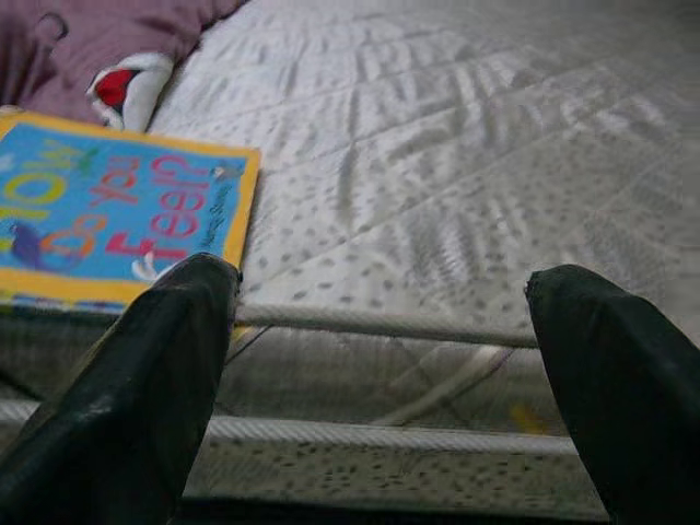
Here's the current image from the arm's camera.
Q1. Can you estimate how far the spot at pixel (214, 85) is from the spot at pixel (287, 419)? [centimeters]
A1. about 34.7 cm

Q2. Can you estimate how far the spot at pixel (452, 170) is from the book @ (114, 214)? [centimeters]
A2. about 27.2 cm

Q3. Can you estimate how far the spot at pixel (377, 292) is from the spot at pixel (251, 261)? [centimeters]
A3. about 8.1 cm

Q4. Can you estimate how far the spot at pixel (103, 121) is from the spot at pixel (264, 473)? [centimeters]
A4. about 28.8 cm

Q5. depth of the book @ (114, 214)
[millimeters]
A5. about 272 mm

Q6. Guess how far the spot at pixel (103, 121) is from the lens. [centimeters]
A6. about 34.3 cm

